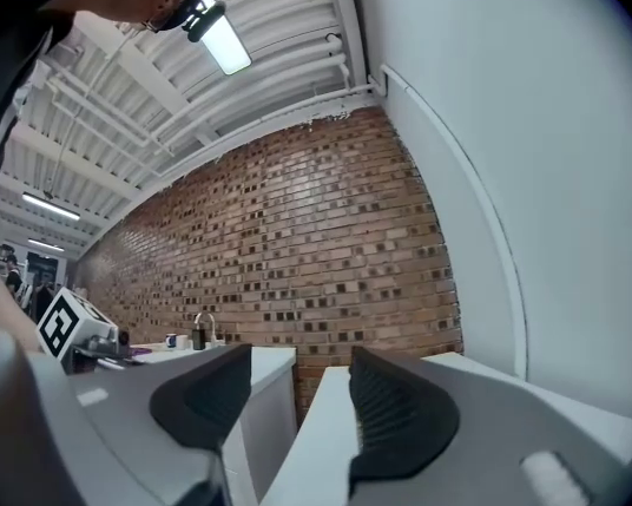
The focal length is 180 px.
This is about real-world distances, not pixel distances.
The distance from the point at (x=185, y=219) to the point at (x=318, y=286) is 1.3 meters.
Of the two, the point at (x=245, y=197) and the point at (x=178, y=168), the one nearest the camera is the point at (x=245, y=197).
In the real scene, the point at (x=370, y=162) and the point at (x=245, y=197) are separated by 0.9 meters, point to point.
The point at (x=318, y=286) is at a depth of 0.9 meters.
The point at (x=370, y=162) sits 1.0 meters from the camera.
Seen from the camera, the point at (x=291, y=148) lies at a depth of 1.2 meters.
